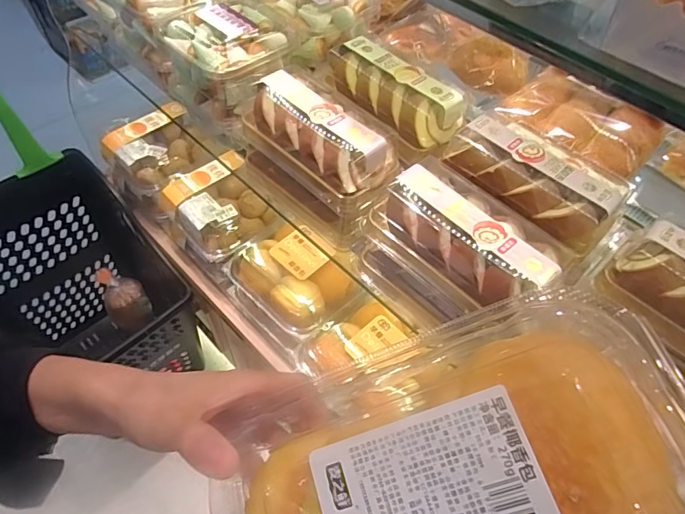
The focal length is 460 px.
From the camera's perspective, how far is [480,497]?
0.172m

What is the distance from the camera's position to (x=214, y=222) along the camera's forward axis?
864 millimetres

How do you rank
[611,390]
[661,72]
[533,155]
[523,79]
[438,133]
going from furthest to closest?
[523,79], [438,133], [533,155], [661,72], [611,390]

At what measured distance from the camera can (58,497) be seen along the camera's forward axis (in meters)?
1.210

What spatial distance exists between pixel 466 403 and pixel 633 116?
0.710 metres

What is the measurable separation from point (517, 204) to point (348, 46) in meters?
0.311

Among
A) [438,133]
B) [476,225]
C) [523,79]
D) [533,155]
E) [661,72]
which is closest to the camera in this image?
[661,72]

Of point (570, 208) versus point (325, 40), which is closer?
point (570, 208)

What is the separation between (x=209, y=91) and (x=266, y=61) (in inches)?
3.89

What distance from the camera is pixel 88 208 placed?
117.1cm

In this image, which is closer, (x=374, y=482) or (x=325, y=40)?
(x=374, y=482)

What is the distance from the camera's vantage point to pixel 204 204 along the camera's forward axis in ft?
2.840

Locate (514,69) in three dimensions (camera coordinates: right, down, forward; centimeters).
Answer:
(28.6, -31.2, 76.0)

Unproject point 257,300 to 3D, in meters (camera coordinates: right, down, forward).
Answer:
(-0.149, 0.077, 0.803)

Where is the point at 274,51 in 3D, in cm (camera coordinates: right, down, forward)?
(-8.8, -26.8, 59.5)

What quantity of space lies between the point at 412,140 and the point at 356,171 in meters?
0.108

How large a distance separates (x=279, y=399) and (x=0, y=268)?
1143mm

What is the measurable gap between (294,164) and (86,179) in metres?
0.788

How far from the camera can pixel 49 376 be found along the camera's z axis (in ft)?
0.924

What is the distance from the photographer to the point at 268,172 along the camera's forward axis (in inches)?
24.48

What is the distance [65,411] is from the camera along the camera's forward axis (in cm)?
27.9

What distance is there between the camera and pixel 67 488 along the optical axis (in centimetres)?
122.7

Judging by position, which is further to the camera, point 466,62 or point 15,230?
point 15,230
